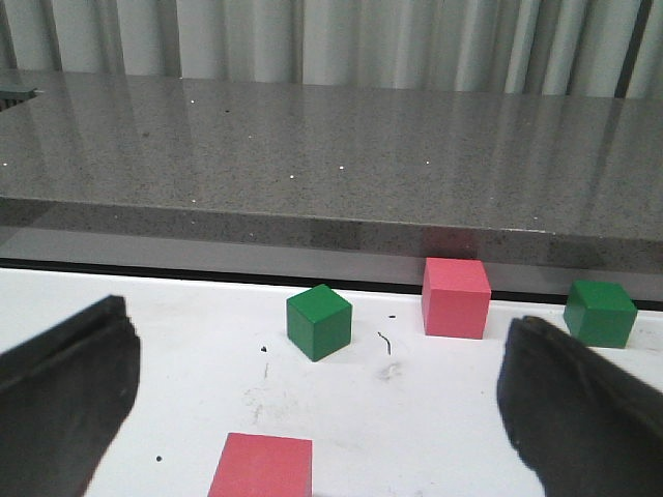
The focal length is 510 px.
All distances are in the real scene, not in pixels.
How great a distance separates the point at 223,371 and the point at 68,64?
996mm

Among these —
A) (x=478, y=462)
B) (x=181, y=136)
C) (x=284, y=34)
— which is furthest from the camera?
(x=284, y=34)

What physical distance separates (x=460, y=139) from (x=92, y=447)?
793 millimetres

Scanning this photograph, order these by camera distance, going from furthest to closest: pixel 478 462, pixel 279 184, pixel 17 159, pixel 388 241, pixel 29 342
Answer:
pixel 17 159 > pixel 279 184 > pixel 388 241 > pixel 478 462 > pixel 29 342

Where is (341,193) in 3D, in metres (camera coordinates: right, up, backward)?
(0.011, 0.040, -0.625)

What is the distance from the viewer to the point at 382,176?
673mm

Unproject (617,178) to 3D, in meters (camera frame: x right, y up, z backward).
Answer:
(0.379, 0.062, -0.681)

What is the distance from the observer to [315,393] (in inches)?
18.31

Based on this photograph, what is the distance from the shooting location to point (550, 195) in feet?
2.065

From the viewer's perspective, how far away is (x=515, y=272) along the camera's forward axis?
0.575 metres

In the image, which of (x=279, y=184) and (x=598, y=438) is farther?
(x=279, y=184)

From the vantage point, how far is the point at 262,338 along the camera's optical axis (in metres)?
0.530

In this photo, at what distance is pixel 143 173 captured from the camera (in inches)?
26.29

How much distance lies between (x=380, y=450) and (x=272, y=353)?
0.486ft

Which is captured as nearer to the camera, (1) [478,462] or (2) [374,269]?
(1) [478,462]

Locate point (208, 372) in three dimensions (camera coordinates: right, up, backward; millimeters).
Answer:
(-118, -140, -486)

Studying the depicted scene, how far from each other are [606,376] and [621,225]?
1.849 ft

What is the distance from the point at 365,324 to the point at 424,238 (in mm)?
115

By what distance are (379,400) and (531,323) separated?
39.6cm

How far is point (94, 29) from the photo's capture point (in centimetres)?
115.7

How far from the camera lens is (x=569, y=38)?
1.047m

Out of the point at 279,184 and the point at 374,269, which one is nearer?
the point at 374,269

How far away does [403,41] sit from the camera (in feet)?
3.485
